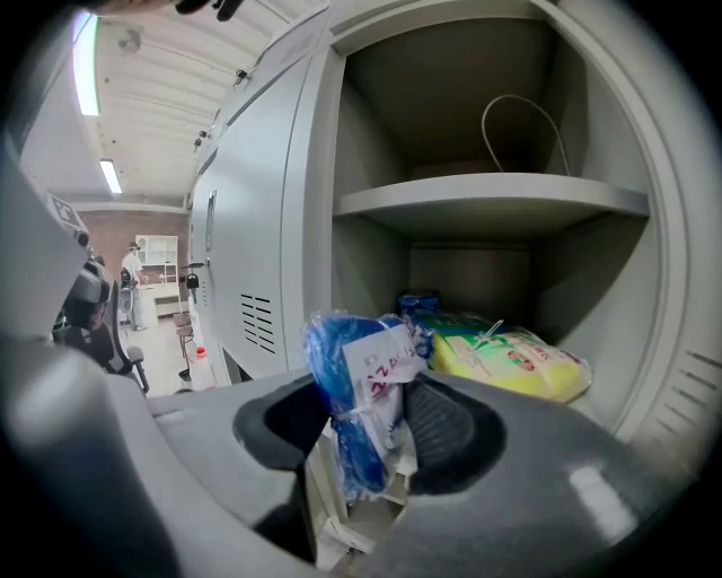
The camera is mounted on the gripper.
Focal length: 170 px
More than 6cm between the camera and the spot at pixel 468,189?
Answer:
yes
Is the open locker at 496,204 out past 5cm from the camera? Don't guess: give 'absent' if it isn't shown.
Answer:
yes
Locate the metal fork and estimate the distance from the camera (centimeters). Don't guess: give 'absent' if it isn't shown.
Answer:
absent
Is distance camera to the spot at pixel 455,140 smaller than 20cm?
Answer:
no
Where in the image can you see a yellow-green pack? Don't guess: give 'absent' if it isn't shown.
Answer:
513,360
